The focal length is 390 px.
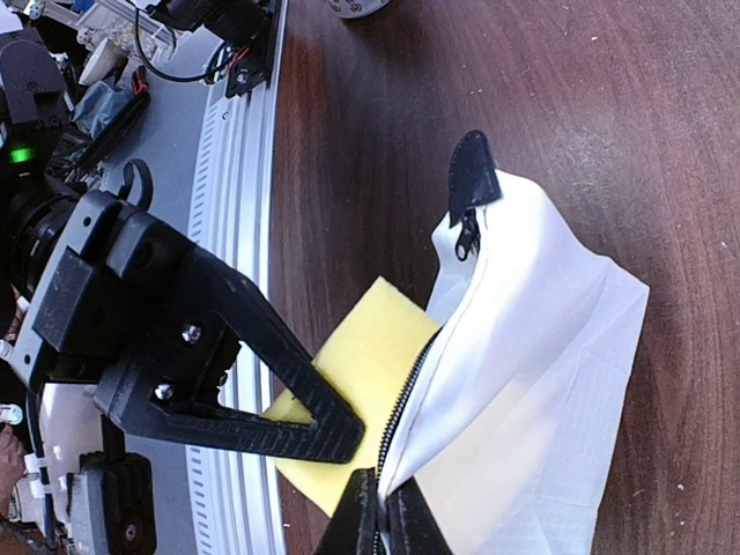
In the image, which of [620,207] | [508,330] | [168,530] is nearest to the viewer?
[508,330]

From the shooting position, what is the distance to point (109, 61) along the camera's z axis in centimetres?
60.2

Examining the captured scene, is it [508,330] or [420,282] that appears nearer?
[508,330]

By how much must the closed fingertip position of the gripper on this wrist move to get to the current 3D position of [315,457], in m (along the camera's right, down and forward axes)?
(-0.020, 0.002, 0.020)

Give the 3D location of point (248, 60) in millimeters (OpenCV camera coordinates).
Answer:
(-150, -251, 396)

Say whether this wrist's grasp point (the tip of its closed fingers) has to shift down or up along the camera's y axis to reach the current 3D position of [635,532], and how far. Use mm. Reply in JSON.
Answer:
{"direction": "down", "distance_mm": 84}

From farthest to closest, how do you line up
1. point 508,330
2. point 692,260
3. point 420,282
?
1. point 420,282
2. point 692,260
3. point 508,330

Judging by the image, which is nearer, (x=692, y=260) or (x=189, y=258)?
(x=189, y=258)

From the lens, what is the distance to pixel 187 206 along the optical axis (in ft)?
1.337

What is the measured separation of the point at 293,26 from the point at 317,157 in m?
0.213

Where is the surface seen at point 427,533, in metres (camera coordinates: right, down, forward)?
(0.010, 0.048, 0.062)

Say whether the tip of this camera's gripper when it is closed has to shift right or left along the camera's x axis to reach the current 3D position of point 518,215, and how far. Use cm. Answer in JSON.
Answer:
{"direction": "right", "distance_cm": 4.2}

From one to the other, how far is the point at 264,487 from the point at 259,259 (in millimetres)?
192

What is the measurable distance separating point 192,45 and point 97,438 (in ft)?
2.114

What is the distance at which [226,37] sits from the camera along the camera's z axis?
0.391m

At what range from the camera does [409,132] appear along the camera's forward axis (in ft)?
0.892

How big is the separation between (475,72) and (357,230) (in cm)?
14.6

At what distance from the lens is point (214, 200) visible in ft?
1.247

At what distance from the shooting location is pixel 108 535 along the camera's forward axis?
0.099 metres

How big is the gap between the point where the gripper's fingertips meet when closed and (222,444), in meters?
0.051

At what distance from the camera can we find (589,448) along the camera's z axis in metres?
0.150

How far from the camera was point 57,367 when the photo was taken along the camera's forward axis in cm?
8.9

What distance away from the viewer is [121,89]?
59.4 centimetres

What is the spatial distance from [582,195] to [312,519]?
0.284 m

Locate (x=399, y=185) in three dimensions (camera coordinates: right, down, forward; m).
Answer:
(0.016, -0.062, 0.267)

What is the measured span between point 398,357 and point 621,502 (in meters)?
0.161

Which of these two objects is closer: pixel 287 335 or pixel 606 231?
pixel 287 335
